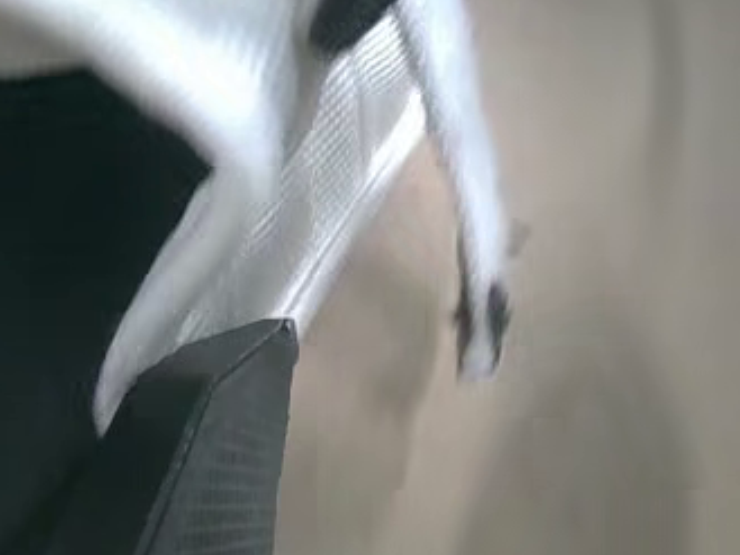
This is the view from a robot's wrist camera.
please estimate depth for the point at (459, 511)
[cm] Just the number.
=> 11
farther from camera: the point at (687, 237) or the point at (223, 270)?
=> point at (687, 237)
What is the distance between the camera and the point at (73, 535)? [cm] Just the number.
=> 6
How far off is the point at (264, 535) from whoever took this picture? [cm] Just the number.
=> 9
